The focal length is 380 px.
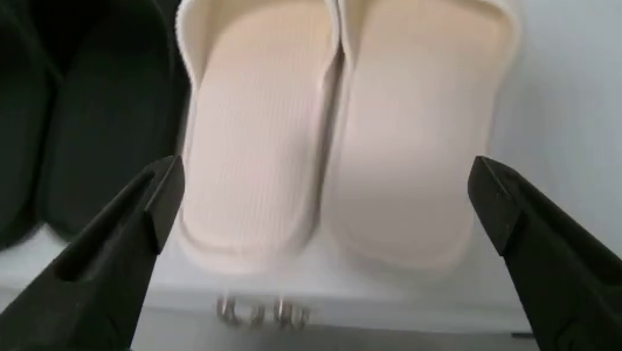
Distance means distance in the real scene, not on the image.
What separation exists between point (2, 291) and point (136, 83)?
0.609 feet

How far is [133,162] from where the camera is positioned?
28.4 cm

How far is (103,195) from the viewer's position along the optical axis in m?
0.278

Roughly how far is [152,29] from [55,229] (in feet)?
0.571

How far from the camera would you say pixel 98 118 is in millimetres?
301

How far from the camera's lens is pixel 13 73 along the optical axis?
12.62 inches

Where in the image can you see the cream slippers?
(344, 108)

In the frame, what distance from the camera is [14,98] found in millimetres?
314

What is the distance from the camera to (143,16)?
0.318 m

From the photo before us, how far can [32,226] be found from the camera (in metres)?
0.288

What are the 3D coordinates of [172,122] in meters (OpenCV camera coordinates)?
(-0.106, -0.040, 0.290)

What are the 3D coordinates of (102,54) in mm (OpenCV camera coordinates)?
(-174, -101, 317)

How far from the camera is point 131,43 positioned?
314mm

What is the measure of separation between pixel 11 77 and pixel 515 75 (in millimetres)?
416
